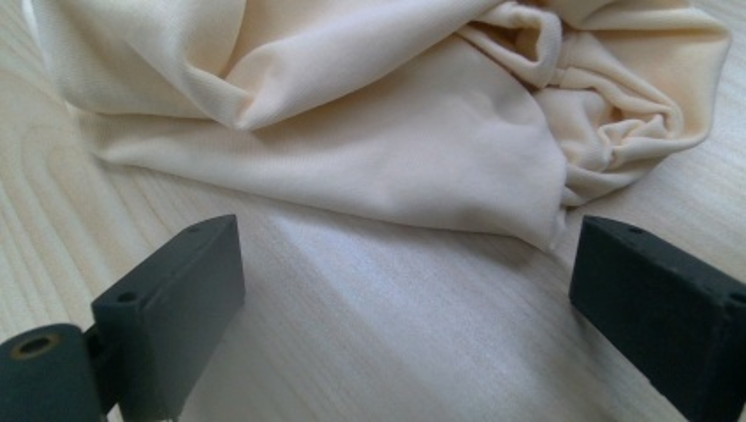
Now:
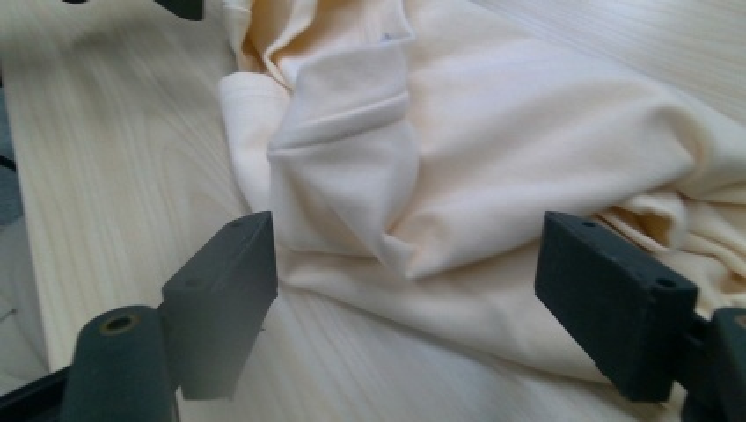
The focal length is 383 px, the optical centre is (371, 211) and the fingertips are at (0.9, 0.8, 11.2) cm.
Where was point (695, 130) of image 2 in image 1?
out of view
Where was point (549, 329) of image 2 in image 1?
[412, 177]
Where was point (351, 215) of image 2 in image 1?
[140, 39]
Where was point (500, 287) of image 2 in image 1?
[359, 136]
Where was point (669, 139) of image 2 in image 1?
out of view
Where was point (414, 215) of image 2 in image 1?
[249, 55]
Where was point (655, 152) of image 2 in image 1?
out of view
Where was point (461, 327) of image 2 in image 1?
[315, 188]
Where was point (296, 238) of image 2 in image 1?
[91, 89]
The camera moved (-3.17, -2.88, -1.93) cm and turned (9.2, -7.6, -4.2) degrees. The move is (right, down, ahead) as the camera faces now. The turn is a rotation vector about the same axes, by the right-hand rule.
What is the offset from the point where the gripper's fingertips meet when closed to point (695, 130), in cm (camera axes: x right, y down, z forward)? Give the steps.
Match in image 1: out of view, so can't triangulate
Depth ≈ 12.6 cm
Right of the camera = (x - centre x) × depth / focal length = (695 - 371) × 12.6 / 383 = 10.7 cm
Down from the camera = (y - centre y) × depth / focal length = (130 - 211) × 12.6 / 383 = -2.7 cm
From the fingertips = (right, down, depth) - fingertips = (10.7, -2.7, 12.6) - (0.9, 0.8, 11.2) = (9.8, -3.5, 1.4) cm
Between the fingers? no
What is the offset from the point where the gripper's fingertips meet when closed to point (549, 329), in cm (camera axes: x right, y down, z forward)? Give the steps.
Match in image 1: (412, 177)
Lens distortion: small
Without the rotation = (412, 177) rotated by (-9.2, 7.6, 4.2) degrees = (465, 244)
Parallax in y = 244 - 329 = -85 px
Pixels from centre = 244 - 211 = 33 px
Depth = (focal length × move down - pixels from centre × move ahead) / parallax = (383 × (-2.88) - 33 × (-1.93)) / (-85) = (-1103.04 - (-63.69)) / (-85) = -1039.35 / (-85) = 12.2 cm
Right of the camera = (x - centre x) × depth / focal length = (549 - 371) × 12.2 / 383 = 5.7 cm
Down from the camera = (y - centre y) × depth / focal length = (329 - 211) × 12.2 / 383 = 3.8 cm
From the fingertips = (right, down, depth) - fingertips = (5.7, 3.8, 12.2) - (0.9, 0.8, 11.2) = (4.8, 3.0, 1.0) cm
Between the fingers? no
